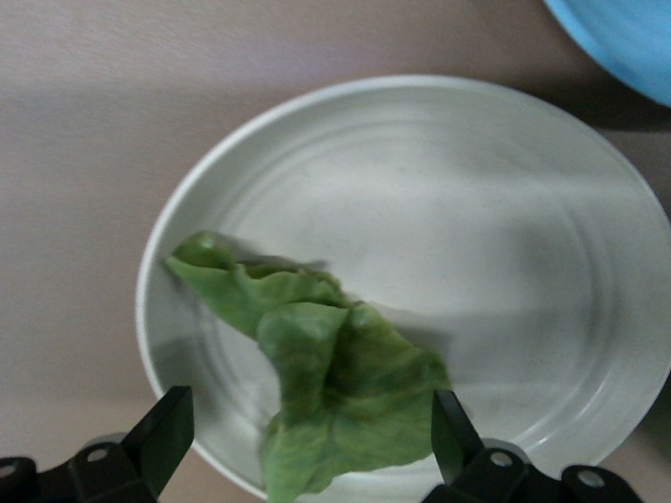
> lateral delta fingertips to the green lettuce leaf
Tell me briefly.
Probably 18 mm right.
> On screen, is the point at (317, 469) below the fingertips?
Yes.
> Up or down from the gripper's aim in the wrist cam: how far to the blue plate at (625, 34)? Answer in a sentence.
The blue plate is 129 mm up.
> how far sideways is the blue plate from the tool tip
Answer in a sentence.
I'd say 91 mm right.
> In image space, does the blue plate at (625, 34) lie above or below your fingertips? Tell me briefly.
In the 2D image, the blue plate at (625, 34) is above the fingertips.
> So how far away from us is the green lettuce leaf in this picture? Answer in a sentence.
I'd estimate 165 mm.
